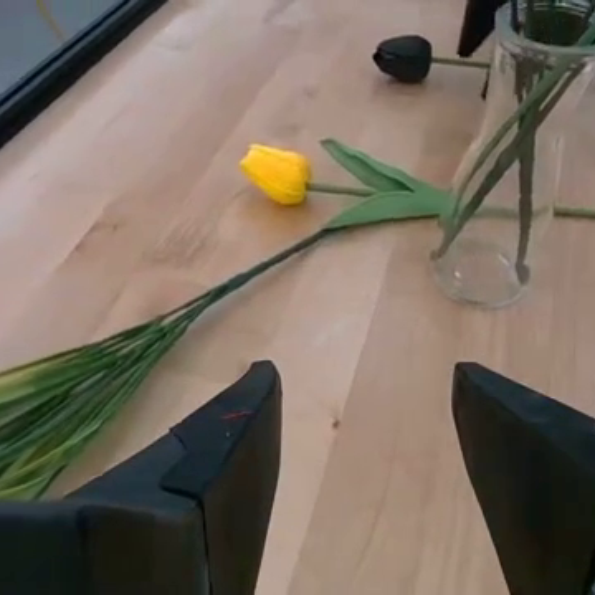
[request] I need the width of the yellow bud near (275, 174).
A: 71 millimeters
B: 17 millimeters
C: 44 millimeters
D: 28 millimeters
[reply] C
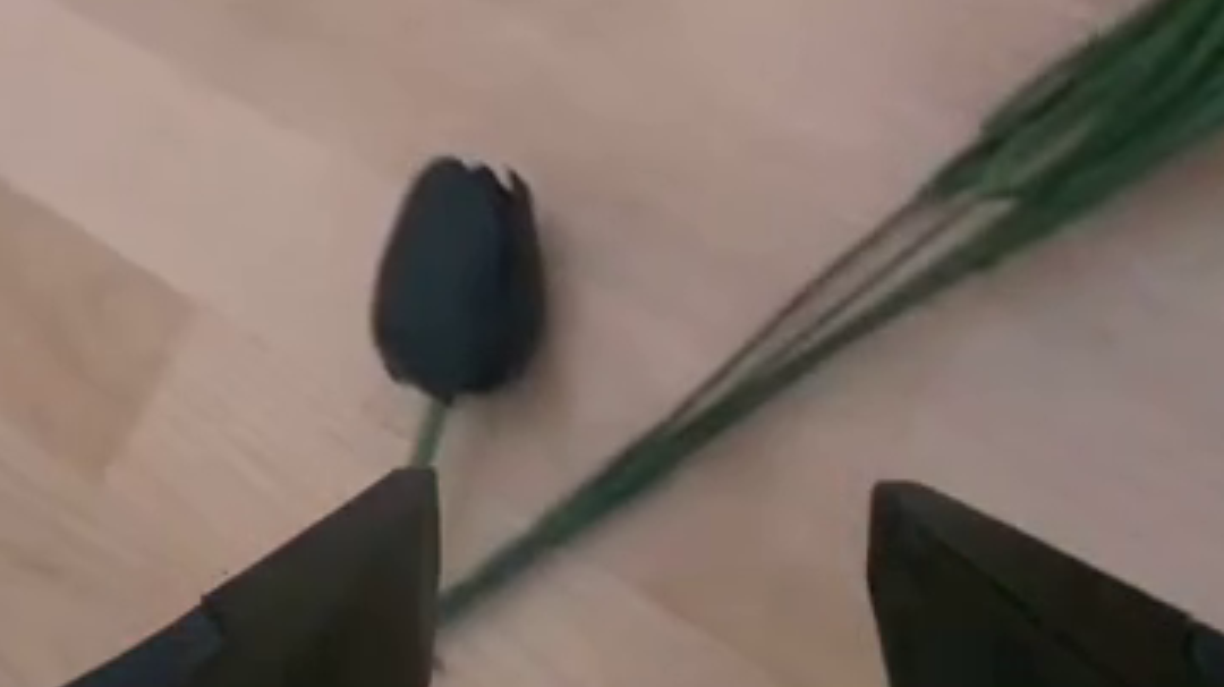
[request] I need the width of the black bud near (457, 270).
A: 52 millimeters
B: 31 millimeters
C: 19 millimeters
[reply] B
